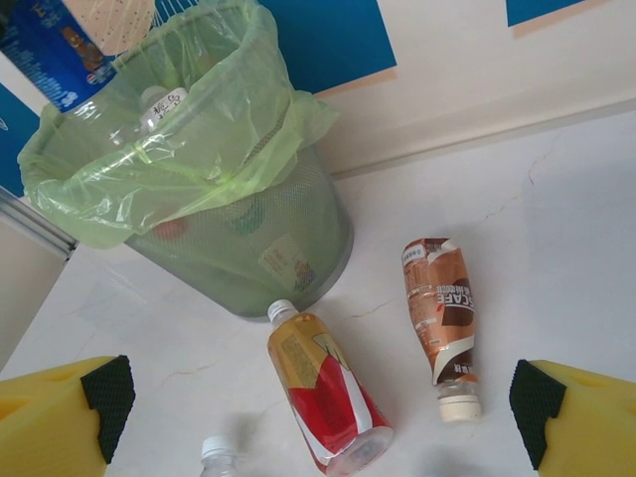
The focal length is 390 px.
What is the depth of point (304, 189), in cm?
38.8
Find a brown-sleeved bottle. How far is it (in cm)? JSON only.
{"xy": [442, 313], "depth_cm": 34.1}
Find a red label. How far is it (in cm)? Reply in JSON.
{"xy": [326, 383], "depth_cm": 33.5}
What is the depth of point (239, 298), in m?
0.450
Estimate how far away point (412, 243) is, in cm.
38.8
